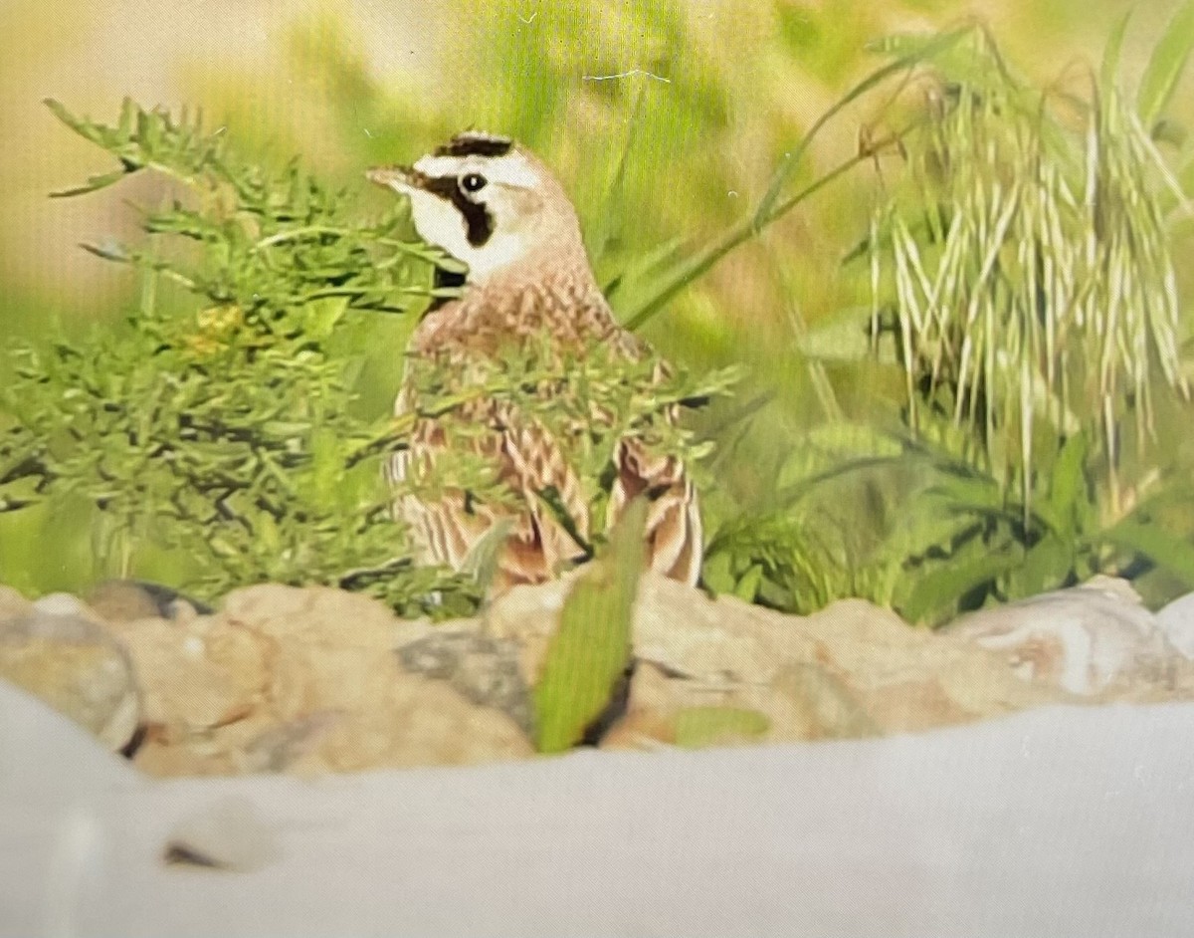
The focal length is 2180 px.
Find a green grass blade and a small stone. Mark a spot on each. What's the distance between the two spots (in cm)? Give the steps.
Green grass blade: at (591, 638), depth ≈ 37.6 cm
Small stone: at (473, 669), depth ≈ 37.4 cm
Difference in the image plane ≈ 2.1 cm
Depth difference = 37.6 − 37.4 = 0.2 cm
Total distance = √(difference in the image plane² + depth difference²) = √(2.1² + 0.2²) = 2.1 cm
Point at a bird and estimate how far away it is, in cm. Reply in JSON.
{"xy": [474, 331], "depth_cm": 37.4}
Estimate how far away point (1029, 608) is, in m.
0.387
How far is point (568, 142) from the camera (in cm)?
37.4
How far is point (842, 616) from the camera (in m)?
0.382
